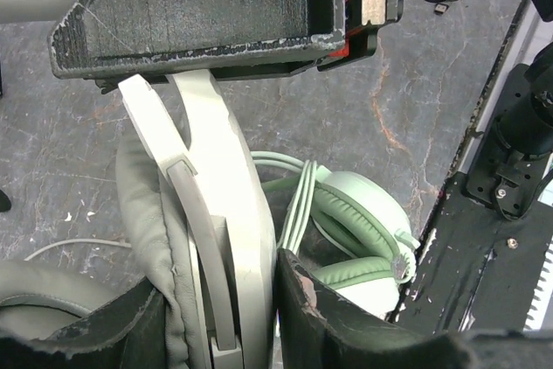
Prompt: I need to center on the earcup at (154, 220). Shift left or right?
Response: left

